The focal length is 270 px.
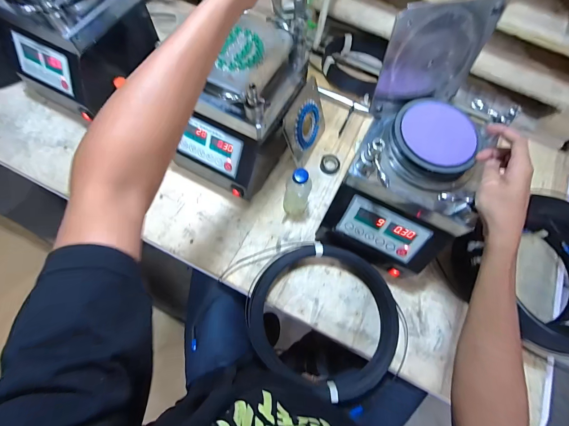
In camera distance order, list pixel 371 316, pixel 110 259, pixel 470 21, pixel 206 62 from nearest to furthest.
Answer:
1. pixel 110 259
2. pixel 206 62
3. pixel 470 21
4. pixel 371 316

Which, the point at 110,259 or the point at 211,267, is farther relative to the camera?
the point at 211,267

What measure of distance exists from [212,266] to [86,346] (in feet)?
1.513

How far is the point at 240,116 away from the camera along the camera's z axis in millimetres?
488

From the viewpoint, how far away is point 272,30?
0.515 metres

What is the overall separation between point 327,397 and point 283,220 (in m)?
0.382

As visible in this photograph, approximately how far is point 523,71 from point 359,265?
0.757 meters

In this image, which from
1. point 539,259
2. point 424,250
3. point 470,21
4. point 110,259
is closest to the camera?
point 110,259

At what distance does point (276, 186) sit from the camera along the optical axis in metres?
0.697

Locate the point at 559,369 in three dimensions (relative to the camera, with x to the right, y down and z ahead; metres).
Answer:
(1.315, 0.751, 1.272)

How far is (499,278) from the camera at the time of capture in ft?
1.145

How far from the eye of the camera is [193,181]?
689mm

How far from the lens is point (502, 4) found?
0.372 meters

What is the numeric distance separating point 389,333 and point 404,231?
0.224m

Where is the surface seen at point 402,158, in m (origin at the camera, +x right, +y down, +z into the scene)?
(0.201, -0.092, 0.454)

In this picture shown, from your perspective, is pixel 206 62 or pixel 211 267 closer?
pixel 206 62

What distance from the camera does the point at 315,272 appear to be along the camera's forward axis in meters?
0.624

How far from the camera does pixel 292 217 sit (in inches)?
26.49

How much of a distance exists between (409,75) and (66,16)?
26.14 inches

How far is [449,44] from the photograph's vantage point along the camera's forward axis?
16.39 inches

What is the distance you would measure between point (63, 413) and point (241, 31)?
57.8 cm

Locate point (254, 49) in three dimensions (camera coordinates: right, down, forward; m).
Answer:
(-0.055, -0.300, 0.489)

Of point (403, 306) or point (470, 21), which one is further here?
point (403, 306)
